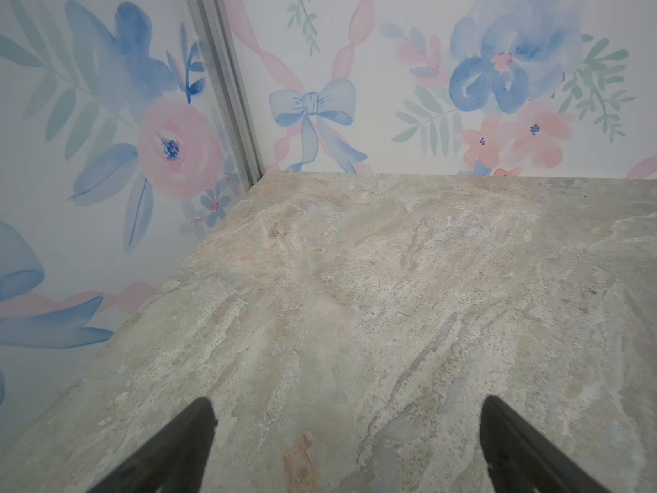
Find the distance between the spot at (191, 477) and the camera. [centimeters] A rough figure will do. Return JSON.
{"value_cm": 8}

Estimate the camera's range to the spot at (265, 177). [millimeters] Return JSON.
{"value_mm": 483}

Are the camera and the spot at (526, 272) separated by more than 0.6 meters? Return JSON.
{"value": false}

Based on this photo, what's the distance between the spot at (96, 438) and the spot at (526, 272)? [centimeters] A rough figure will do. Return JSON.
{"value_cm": 36}

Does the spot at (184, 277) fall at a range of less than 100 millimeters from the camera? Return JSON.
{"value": false}

